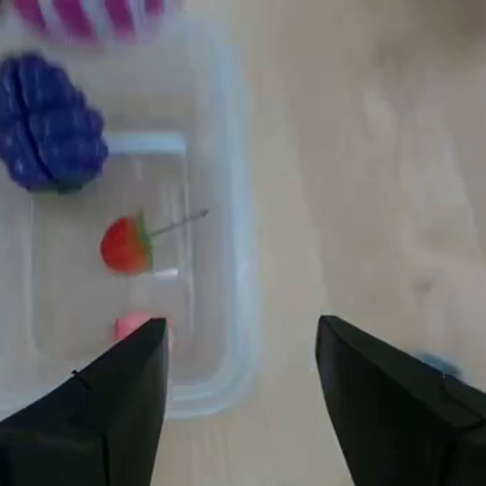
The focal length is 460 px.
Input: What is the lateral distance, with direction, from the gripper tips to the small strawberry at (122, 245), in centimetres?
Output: Close to 4.6 cm to the left.
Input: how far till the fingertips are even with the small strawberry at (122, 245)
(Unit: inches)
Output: 4.2 in more.
